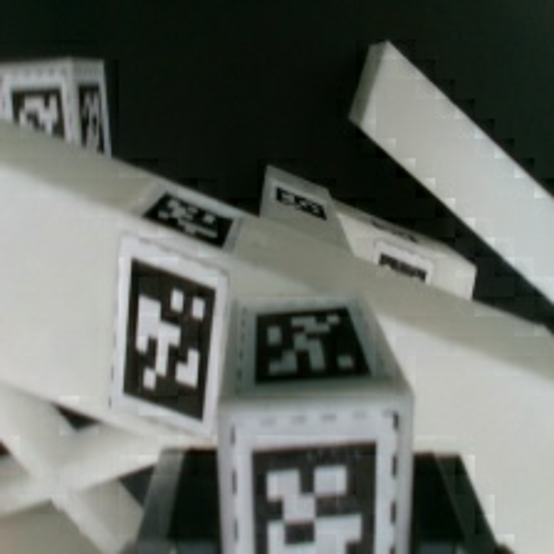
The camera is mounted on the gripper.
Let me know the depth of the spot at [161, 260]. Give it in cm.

Close to 10.4cm.

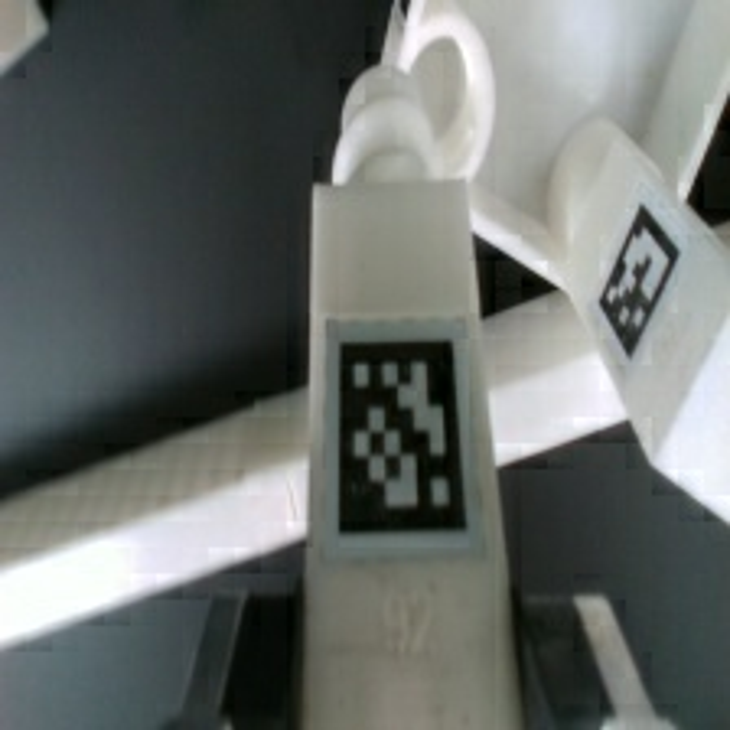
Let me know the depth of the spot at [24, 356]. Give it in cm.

Close to 20.7cm.

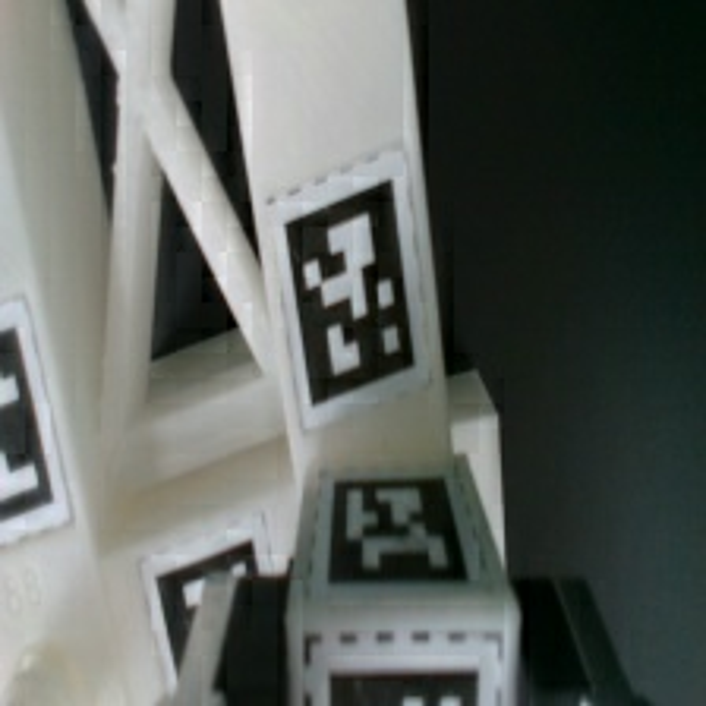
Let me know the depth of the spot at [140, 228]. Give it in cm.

Close to 9.9cm.

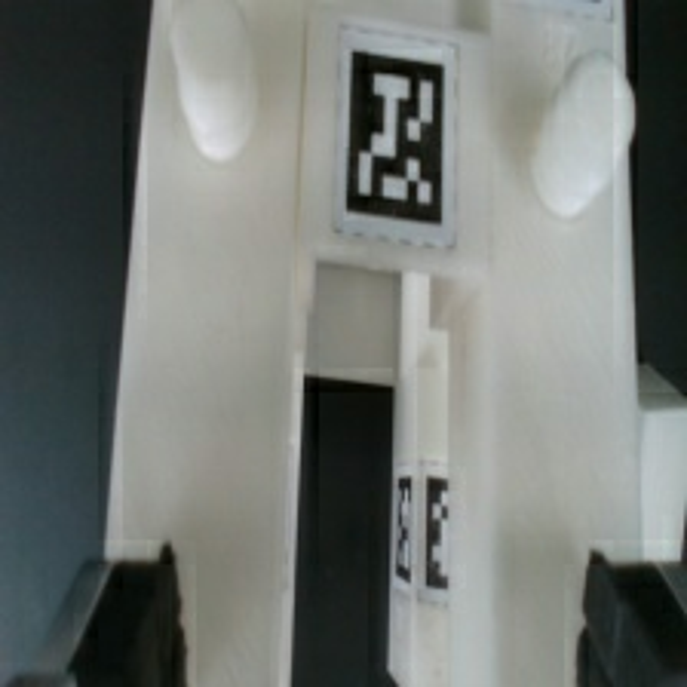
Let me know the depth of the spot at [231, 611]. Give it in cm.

Close to 8.3cm.

